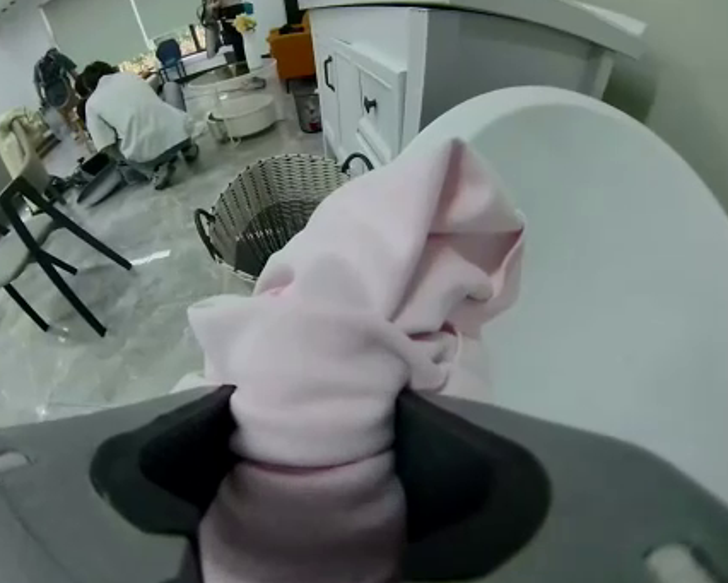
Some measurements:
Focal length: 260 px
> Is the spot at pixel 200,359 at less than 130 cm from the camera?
yes
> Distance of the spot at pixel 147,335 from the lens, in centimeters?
Somewhere near 77.3 cm.
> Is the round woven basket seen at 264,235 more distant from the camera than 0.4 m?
yes
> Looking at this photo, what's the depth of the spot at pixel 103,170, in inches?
It's roughly 48.7 in from the lens.
